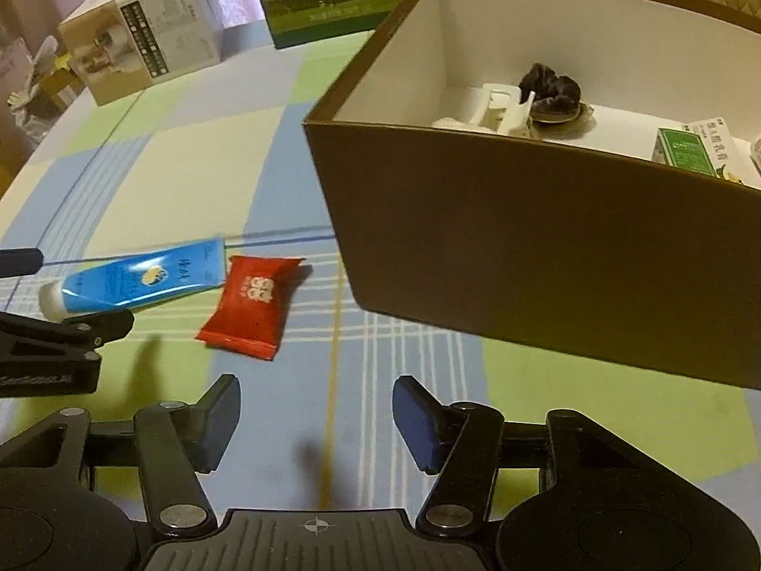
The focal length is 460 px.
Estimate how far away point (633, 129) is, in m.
0.28
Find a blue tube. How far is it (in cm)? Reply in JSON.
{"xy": [141, 282], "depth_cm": 29.4}
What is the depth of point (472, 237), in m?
0.17
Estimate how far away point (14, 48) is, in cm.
99.4
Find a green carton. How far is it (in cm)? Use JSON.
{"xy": [689, 151], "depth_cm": 18.6}
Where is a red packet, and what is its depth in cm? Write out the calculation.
Location: (249, 306)
Endpoints: (235, 352), (260, 257)
Span in the image = sqrt((260 - 235)^2 + (352 - 257)^2) = 98 px
Real span: about 5.7 cm
Distance from the camera = focal length * real span / span in the image = 460 * 5.7 / 98 = 26.8 cm
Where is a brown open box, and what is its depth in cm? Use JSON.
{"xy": [547, 245], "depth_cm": 15.3}
